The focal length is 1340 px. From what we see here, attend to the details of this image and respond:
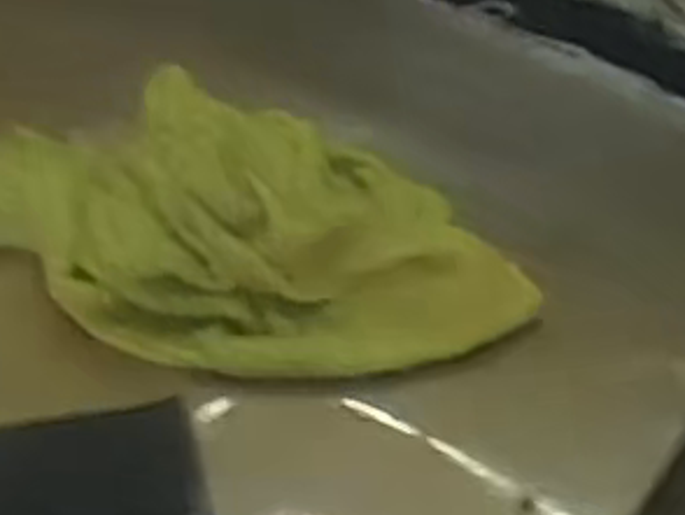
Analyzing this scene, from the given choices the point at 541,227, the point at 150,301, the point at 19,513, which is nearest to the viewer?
the point at 19,513

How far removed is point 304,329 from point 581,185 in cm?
18.7

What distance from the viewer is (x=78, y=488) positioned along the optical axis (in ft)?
1.302

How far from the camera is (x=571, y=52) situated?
0.690 meters

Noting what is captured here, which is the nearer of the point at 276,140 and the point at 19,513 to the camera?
the point at 19,513

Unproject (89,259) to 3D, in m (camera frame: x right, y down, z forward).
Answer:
(-0.083, 0.001, 0.446)

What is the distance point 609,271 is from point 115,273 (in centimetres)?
20.3

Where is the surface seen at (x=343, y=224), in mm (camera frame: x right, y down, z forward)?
(0, -11, 447)

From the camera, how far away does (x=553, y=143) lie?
61.0 cm

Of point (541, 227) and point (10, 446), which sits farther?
point (541, 227)

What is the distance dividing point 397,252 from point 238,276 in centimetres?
5.3

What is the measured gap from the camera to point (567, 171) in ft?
1.936

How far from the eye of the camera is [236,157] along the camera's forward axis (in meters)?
0.457

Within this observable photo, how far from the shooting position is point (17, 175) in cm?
48.4

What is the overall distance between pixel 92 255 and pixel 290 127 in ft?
0.303

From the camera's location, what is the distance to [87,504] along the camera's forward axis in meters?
0.393

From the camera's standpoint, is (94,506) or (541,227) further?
(541,227)

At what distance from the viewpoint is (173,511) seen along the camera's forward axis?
0.392 m

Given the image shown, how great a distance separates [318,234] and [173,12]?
0.373 metres

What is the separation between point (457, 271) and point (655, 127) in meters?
0.217

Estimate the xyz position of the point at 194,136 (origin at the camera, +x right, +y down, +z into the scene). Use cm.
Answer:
(-5.0, -4.1, 46.0)

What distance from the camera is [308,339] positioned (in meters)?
0.446

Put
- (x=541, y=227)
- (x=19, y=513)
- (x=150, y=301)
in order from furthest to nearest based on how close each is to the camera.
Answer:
(x=541, y=227), (x=150, y=301), (x=19, y=513)
